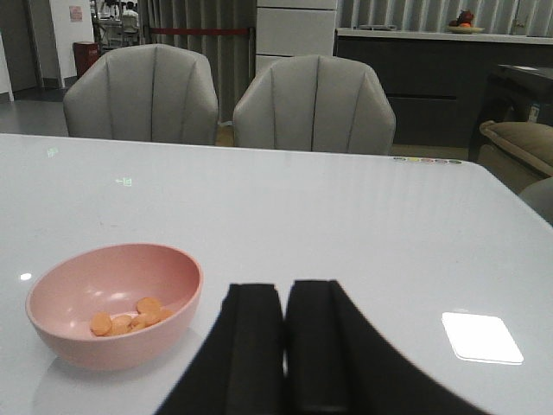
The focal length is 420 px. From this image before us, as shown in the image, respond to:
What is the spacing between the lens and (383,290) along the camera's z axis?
1.499ft

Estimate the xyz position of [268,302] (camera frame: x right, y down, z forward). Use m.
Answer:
(-0.001, 0.026, 0.106)

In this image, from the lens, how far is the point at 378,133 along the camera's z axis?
1.194 metres

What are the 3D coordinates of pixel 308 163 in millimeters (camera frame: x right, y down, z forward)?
(68, -65, 830)

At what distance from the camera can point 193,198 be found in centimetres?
65.8

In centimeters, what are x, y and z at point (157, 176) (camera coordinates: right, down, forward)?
(-20.2, -3.6, 73.8)

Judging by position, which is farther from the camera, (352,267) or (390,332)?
(352,267)

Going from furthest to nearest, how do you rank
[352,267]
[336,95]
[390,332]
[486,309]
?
1. [336,95]
2. [352,267]
3. [486,309]
4. [390,332]

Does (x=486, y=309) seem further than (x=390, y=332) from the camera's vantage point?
Yes

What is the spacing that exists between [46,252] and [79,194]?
0.174 metres

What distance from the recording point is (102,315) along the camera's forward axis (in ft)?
1.243

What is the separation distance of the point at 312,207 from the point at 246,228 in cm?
12.1

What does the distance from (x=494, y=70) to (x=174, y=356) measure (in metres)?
2.065

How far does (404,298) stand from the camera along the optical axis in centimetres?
44.4

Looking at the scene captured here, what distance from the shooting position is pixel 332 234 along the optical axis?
568mm

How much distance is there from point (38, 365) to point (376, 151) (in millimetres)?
1019

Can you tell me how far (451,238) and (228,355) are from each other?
0.548 metres

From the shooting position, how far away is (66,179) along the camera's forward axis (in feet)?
2.344

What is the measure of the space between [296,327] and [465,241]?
53.0 centimetres

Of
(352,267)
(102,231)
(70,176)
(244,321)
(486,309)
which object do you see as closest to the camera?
(244,321)

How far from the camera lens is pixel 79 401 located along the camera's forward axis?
313 millimetres

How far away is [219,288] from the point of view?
0.445 metres

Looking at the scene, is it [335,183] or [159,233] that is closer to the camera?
[159,233]
